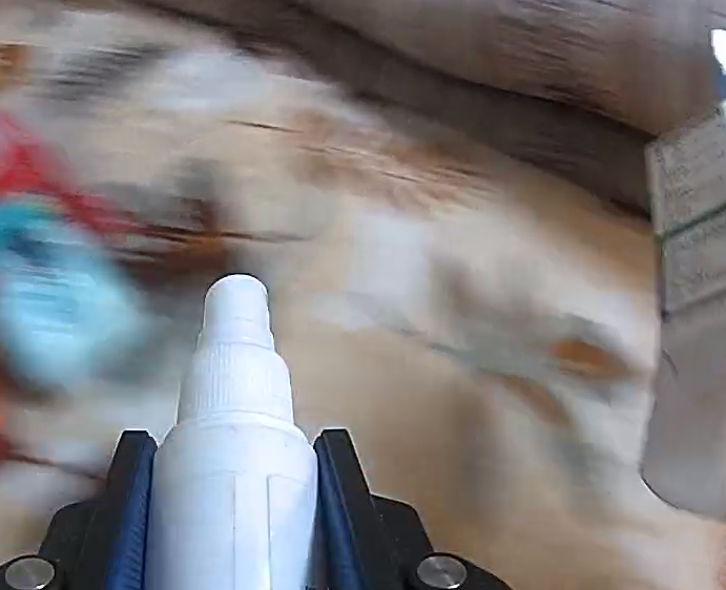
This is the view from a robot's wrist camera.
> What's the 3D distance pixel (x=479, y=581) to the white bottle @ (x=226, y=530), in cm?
roughly 3.9 centimetres
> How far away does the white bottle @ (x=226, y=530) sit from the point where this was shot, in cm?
Roughly 9.2 centimetres from the viewpoint.
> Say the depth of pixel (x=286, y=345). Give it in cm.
The depth is 27.3 centimetres.
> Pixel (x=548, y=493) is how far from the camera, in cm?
About 24.9 centimetres from the camera.
